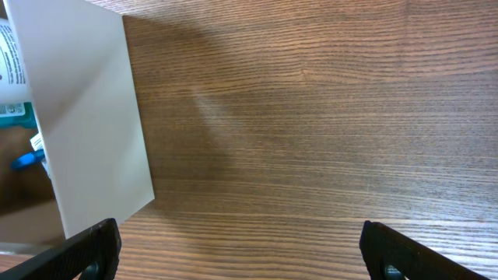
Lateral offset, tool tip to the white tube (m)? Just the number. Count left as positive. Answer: +0.15
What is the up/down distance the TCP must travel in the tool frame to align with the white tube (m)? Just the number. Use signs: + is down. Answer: -0.03
